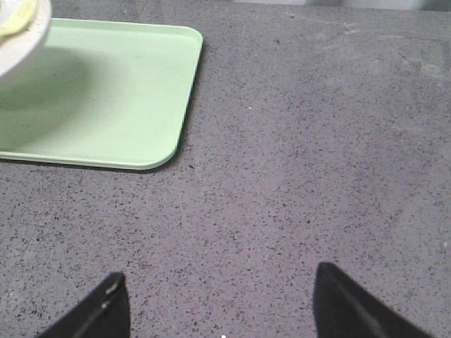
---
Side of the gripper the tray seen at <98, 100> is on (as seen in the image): left
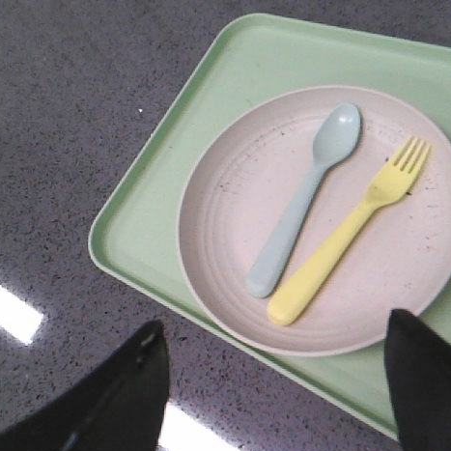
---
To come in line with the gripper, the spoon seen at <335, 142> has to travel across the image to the left.
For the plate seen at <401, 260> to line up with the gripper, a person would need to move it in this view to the left.
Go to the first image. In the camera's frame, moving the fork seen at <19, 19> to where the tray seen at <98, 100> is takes 50 mm to the right, 58 mm down and 82 mm forward.
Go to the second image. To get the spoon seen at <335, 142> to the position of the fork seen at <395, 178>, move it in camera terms 40 mm to the right, 28 mm down and 18 mm back.
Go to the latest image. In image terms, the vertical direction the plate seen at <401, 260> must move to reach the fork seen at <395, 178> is up.
